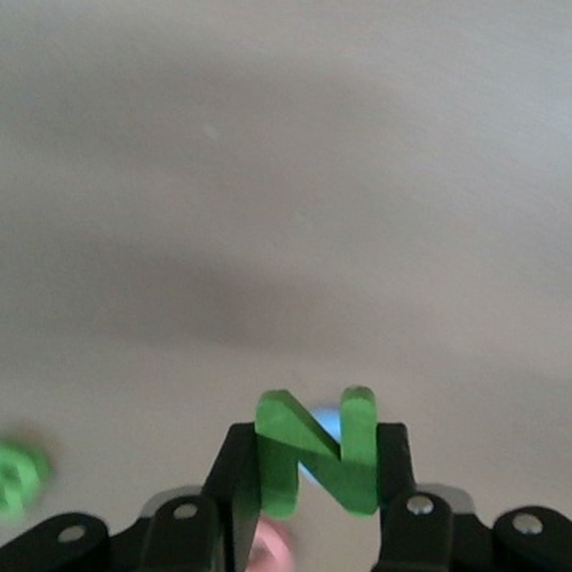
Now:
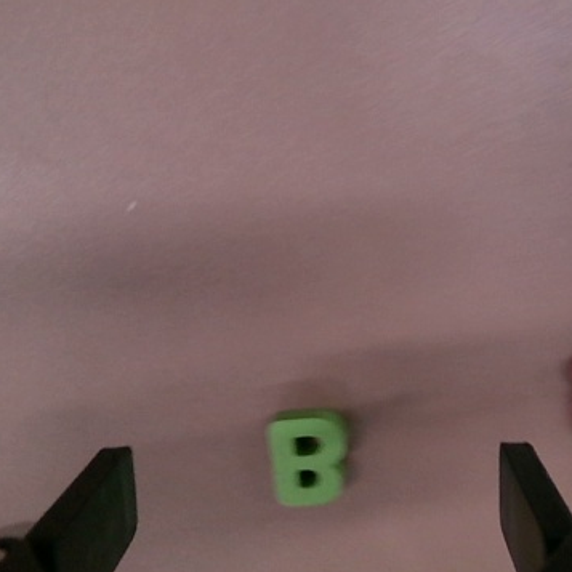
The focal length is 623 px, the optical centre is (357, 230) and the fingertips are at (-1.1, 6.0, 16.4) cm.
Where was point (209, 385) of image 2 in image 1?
out of view
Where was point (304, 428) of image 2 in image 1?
[10, 458]
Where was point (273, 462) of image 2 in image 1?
out of view
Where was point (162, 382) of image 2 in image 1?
out of view
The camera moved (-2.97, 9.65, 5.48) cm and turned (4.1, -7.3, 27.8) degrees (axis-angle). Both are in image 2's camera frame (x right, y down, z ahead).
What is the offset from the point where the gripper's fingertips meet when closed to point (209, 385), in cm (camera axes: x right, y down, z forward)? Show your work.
Match in image 1: out of view, so can't triangulate
Depth ≈ 20.9 cm
Right of the camera = (x − centre x) × depth ÷ focal length = (209 − 357) × 20.9 ÷ 623 = -5.0 cm
Down from the camera = (y − centre y) × depth ÷ focal length = (385 − 230) × 20.9 ÷ 623 = 5.2 cm
From the fingertips = (right, down, depth) − fingertips = (-5.0, 5.2, 20.9) − (-1.1, 6.0, 16.4) = (-3.9, -0.8, 4.5) cm
Is that point where the fingertips would close? no
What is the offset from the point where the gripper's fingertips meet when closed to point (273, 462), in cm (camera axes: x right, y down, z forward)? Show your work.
Match in image 1: out of view, so can't triangulate
Depth ≈ 20.2 cm
Right of the camera = (x − centre x) × depth ÷ focal length = (273 − 357) × 20.2 ÷ 623 = -2.7 cm
Down from the camera = (y − centre y) × depth ÷ focal length = (462 − 230) × 20.2 ÷ 623 = 7.5 cm
From the fingertips = (right, down, depth) − fingertips = (-2.7, 7.5, 20.2) − (-1.1, 6.0, 16.4) = (-1.6, 1.5, 3.8) cm
Is that point where the fingertips would close? no
